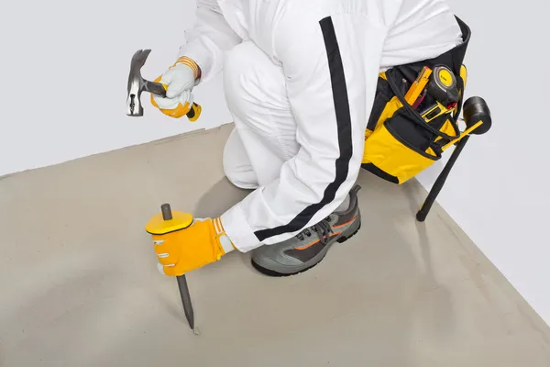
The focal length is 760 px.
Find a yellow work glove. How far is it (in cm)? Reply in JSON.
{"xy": [187, 242], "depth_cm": 180.7}
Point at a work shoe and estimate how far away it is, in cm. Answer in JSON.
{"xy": [309, 242], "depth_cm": 206.4}
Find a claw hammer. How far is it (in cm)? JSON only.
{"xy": [147, 87], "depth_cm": 178.1}
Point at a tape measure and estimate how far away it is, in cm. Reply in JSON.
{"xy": [444, 86], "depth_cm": 183.1}
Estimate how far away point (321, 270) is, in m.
2.080
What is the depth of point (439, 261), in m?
2.119
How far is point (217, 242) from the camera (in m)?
1.850
